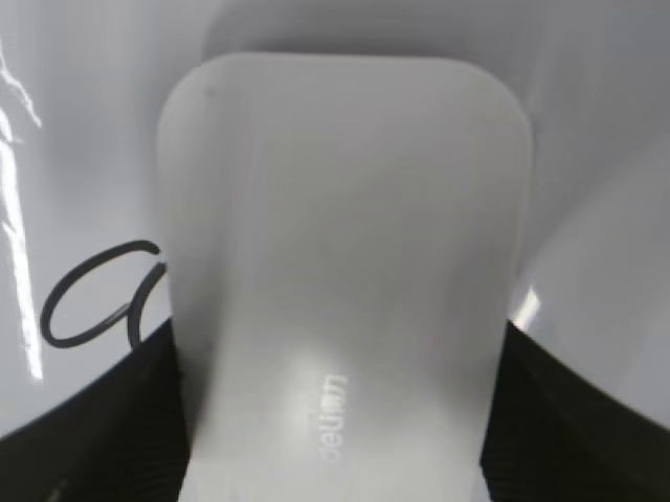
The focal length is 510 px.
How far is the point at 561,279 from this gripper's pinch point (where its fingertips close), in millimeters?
64

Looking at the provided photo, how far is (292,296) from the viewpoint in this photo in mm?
96

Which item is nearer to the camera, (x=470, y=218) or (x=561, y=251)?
(x=470, y=218)

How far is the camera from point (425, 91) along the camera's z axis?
0.087 m

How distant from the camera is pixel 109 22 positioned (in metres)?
0.110

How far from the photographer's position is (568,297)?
5.47 inches

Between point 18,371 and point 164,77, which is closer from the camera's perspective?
point 164,77

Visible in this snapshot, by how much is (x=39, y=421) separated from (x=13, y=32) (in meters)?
0.084

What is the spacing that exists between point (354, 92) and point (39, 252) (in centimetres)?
10.2

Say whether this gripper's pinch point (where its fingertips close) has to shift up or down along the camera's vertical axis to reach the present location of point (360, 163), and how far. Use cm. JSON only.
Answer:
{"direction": "up", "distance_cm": 3.7}

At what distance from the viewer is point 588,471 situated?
0.065 meters

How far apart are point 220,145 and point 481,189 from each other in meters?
0.047

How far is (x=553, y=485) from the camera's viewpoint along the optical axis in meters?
0.076

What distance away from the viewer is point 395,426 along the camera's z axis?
104 mm

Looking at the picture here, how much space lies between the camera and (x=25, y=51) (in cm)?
11.3

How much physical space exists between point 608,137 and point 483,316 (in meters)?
0.054

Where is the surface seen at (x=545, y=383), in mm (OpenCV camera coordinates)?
(34, 25, 85)

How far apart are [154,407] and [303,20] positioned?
0.080 m

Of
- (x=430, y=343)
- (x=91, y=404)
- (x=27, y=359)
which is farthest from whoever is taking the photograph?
(x=27, y=359)

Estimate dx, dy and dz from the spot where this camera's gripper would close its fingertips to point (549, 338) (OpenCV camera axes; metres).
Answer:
(0.061, 0.005, 0.025)

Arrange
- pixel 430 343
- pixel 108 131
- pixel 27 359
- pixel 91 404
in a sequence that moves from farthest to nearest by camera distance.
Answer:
pixel 27 359
pixel 108 131
pixel 430 343
pixel 91 404

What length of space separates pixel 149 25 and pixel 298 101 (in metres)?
0.046

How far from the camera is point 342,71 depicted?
8.6cm

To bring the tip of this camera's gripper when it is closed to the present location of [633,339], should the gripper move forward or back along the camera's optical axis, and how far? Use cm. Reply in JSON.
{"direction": "forward", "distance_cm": 2.2}

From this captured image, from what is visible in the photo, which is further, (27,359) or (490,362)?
(27,359)

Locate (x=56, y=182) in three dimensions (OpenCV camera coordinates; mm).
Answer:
(-70, -12, 128)

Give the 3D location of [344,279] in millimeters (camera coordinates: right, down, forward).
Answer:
(1, 9, 95)
